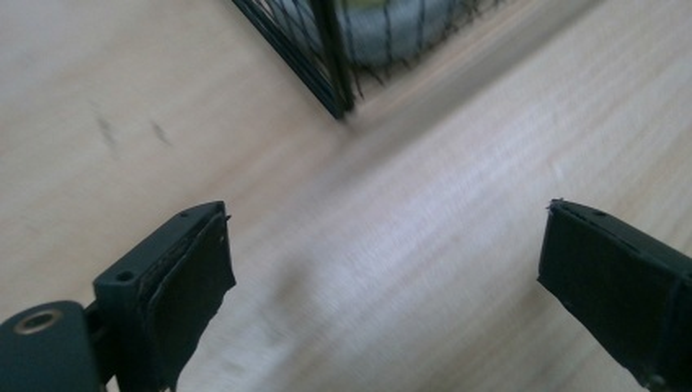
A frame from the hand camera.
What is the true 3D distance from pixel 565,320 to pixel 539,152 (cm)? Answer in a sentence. In the real scene, pixel 565,320 and pixel 539,152 are separated by 5.7 centimeters, point to point.
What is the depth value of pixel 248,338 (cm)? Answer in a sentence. In camera coordinates, pixel 248,338 has a depth of 11.7 centimeters.
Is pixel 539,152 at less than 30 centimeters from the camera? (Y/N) Y.
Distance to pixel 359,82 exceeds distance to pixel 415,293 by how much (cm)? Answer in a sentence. Seen from the camera, pixel 359,82 lies further off than pixel 415,293 by about 3.3 centimeters.
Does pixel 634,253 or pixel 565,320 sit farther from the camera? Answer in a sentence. Of the pair pixel 634,253 and pixel 565,320, the one farther out is pixel 565,320.
